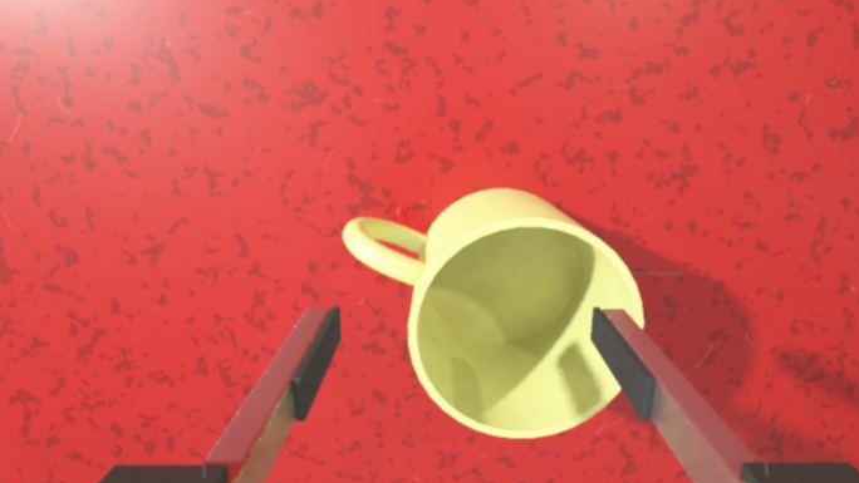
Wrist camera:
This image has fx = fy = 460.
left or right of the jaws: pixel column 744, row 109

right

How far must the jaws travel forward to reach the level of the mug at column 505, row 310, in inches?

4.2 inches

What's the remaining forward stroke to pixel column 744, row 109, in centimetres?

11.5 centimetres

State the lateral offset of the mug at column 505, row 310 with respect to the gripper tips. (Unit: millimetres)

right 27 millimetres

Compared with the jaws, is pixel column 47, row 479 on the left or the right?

left

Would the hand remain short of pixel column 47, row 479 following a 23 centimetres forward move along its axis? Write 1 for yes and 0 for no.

0

